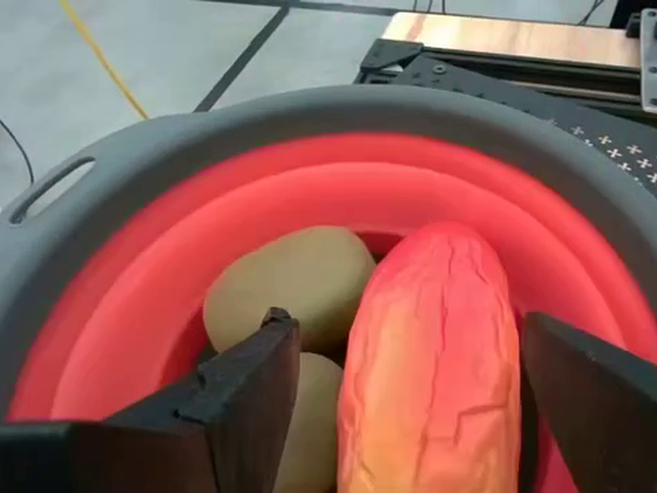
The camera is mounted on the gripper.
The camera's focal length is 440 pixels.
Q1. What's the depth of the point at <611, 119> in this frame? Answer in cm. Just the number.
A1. 23.9

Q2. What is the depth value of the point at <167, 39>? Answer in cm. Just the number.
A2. 243.5

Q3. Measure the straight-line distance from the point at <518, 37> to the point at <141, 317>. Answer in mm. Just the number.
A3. 547

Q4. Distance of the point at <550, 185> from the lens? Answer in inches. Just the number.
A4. 5.3

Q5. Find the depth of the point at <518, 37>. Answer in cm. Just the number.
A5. 52.5

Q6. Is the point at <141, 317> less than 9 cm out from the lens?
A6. no

